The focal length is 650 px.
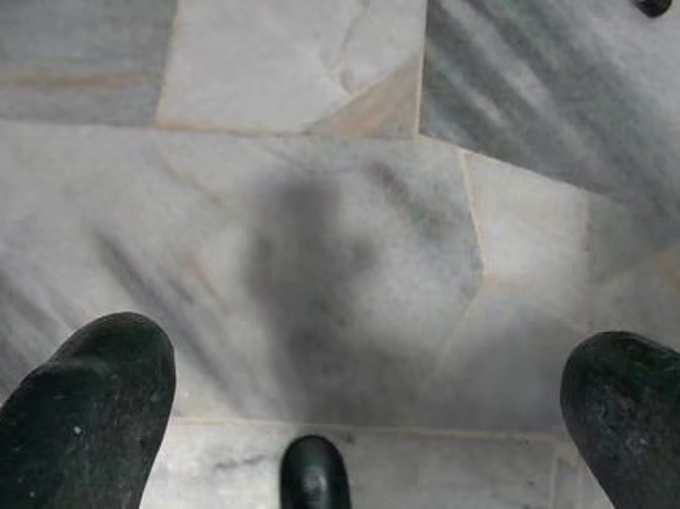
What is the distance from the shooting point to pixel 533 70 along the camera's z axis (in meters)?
0.756

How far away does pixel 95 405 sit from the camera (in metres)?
0.070

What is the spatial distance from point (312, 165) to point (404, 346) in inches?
8.67

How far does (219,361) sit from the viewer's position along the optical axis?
25.63 inches

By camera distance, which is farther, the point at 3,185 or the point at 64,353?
the point at 3,185

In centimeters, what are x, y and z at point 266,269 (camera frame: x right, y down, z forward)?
(-7.6, 1.6, 67.8)

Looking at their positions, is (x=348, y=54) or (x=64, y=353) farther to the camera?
(x=348, y=54)

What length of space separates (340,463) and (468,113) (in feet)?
1.333

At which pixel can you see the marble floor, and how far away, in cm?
(288,234), 68.9 cm

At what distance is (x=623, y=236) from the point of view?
71.0 centimetres

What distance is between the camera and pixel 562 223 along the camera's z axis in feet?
2.323

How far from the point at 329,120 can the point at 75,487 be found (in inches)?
26.99

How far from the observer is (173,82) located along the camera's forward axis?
0.735 meters

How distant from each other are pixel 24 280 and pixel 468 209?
1.566ft

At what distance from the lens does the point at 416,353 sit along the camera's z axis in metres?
0.661

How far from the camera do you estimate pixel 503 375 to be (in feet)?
2.167

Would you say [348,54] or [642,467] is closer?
[642,467]

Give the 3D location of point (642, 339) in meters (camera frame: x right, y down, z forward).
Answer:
(0.042, 0.012, 0.091)
